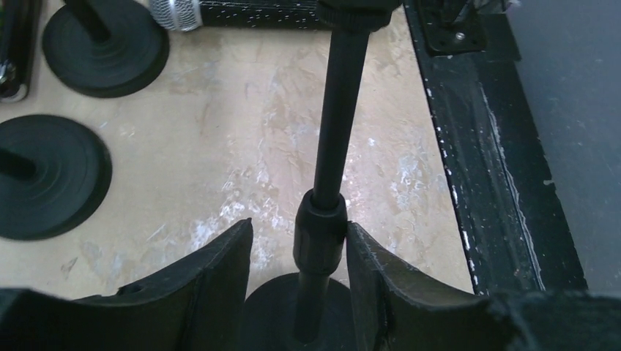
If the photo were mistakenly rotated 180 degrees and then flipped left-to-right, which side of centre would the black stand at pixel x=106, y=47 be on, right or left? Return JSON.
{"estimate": "left"}
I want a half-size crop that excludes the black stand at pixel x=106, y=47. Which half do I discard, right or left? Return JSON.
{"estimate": "left"}
